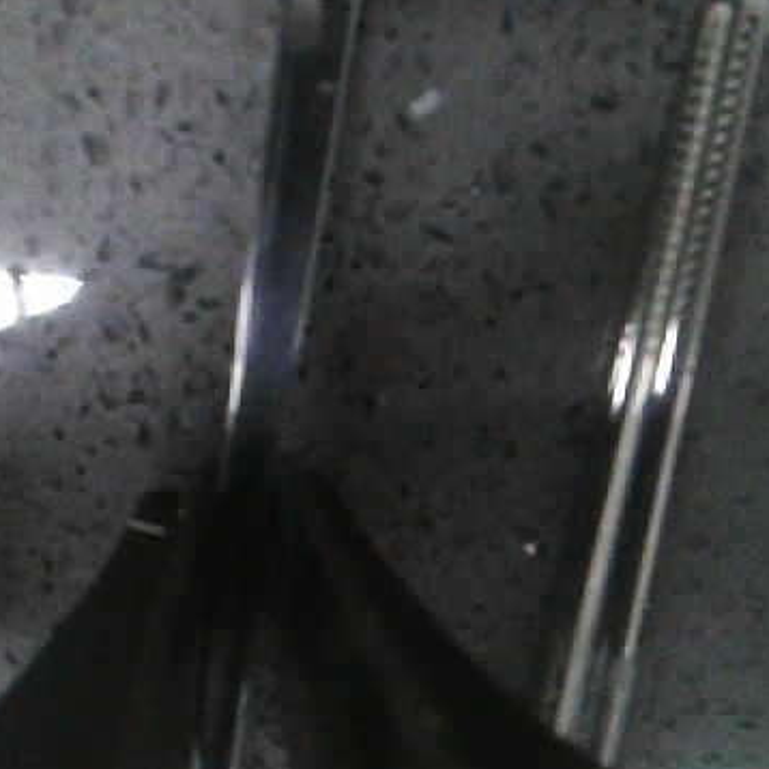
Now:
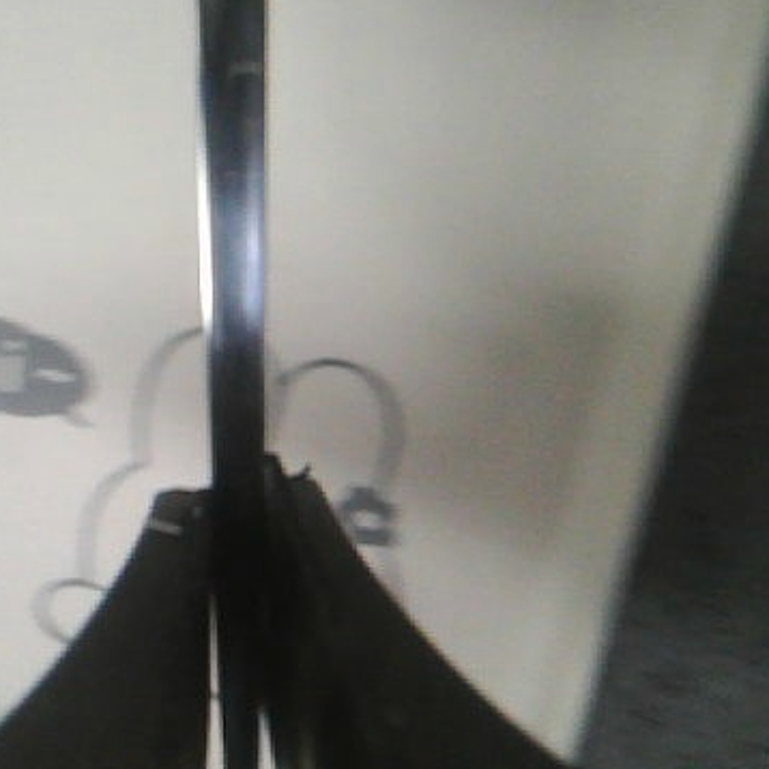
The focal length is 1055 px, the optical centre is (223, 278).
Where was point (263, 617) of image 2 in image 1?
on the gripper
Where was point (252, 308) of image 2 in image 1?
moved
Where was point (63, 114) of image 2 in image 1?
out of view
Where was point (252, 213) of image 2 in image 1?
moved
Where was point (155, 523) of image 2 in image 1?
on the gripper
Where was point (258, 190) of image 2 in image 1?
moved
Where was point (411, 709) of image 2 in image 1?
on the gripper
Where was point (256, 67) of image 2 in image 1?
moved
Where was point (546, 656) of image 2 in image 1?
out of view
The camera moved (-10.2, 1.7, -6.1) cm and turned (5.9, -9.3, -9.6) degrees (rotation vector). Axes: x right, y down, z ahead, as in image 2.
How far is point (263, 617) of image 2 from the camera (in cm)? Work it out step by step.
Same point in image 1: it moves with the camera, so can't triangulate
Depth by eye ≈ 10.5 cm
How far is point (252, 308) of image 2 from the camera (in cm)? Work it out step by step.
Same point in image 1: it moved, so can't triangulate
Depth by eye ≈ 9.3 cm
